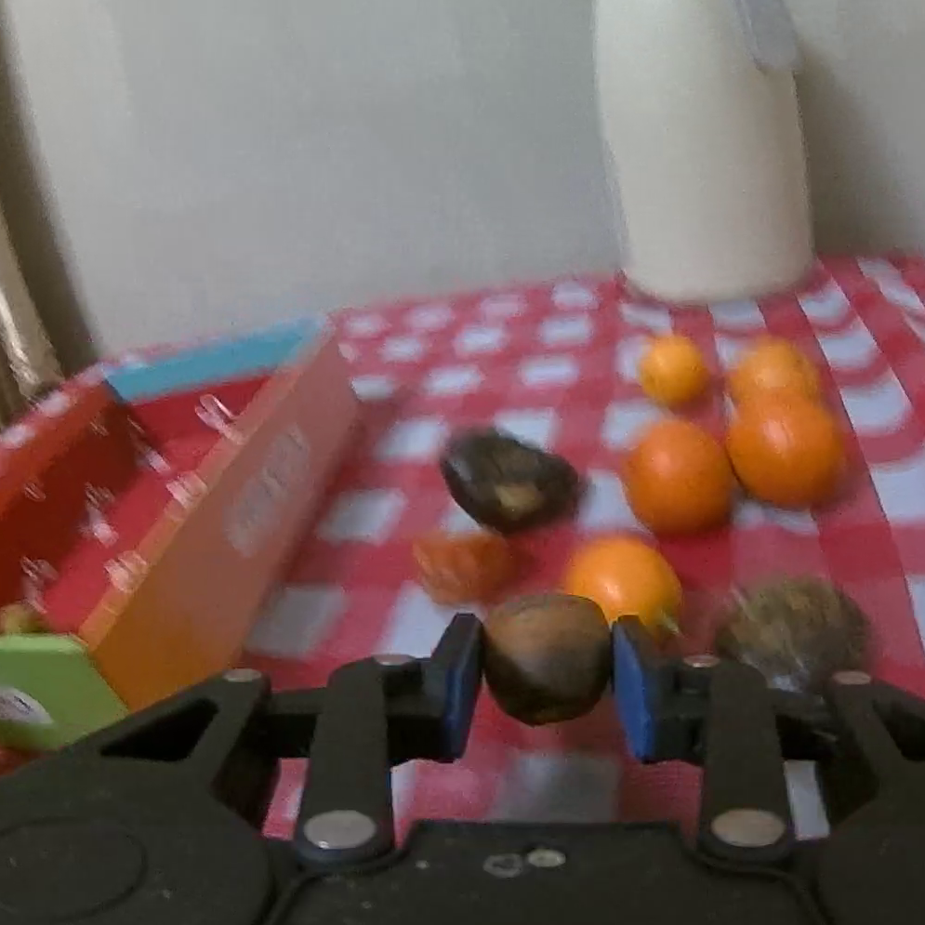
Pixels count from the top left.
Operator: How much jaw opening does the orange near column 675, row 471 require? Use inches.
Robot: Somewhere near 1.4 inches.
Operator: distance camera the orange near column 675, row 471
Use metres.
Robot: 0.220 metres from the camera.
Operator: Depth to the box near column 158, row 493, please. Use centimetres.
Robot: It's 33.7 centimetres away.
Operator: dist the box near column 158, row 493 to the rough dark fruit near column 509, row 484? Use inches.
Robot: approx 8.7 inches
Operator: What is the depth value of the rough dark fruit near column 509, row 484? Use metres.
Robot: About 0.241 metres from the camera.
